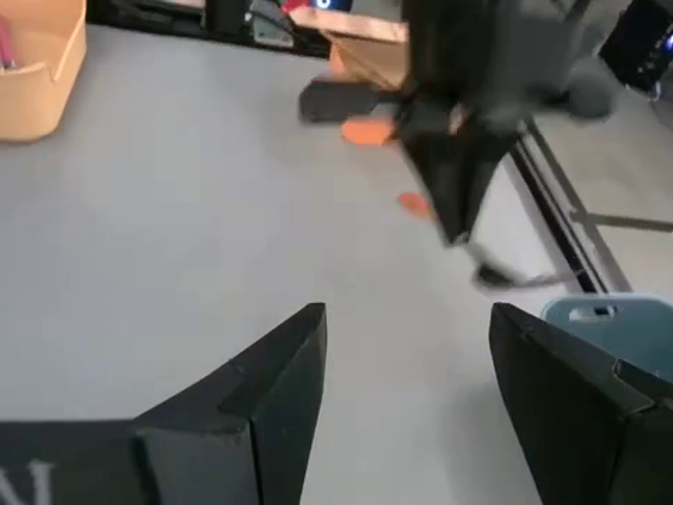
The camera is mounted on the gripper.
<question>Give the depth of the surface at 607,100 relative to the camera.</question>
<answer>roughly 0.256 metres</answer>
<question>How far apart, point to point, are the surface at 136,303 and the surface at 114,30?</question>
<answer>roughly 0.406 metres</answer>
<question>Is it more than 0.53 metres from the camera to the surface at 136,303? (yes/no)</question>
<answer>no</answer>
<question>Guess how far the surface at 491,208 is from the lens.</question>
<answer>roughly 0.505 metres</answer>
